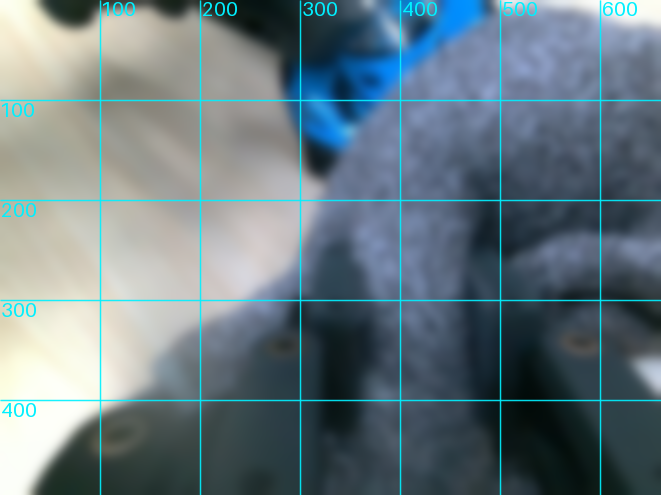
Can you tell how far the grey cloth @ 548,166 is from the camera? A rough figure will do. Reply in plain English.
Around 3 inches.

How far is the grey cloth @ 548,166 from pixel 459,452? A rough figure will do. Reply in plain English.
They're about 2 inches apart.

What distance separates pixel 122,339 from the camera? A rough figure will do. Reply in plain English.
It's about 6 inches away.

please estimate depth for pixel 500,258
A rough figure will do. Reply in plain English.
I'd estimate 3 inches.

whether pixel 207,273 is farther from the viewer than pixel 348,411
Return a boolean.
True

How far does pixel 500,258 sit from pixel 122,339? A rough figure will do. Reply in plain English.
The distance is about 5 inches.

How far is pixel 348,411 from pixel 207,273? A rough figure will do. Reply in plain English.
They're about 3 inches apart.

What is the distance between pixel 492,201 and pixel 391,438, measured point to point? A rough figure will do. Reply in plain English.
I'd say 2 inches.

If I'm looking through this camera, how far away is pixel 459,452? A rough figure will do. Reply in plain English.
It's about 3 inches away.

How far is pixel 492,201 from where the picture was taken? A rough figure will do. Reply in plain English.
That's 3 inches.

